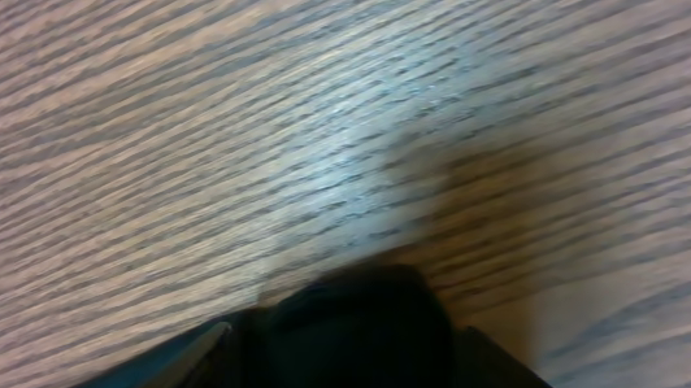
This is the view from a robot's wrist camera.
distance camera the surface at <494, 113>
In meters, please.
Looks like 0.095 m.
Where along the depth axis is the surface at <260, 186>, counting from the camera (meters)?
0.107 m, roughly.
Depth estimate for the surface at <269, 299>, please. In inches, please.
Around 4.3 in.
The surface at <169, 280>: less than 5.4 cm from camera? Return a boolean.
False
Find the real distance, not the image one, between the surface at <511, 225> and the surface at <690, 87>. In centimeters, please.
Roughly 4.5 cm in a straight line.
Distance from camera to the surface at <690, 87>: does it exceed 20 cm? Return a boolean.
False
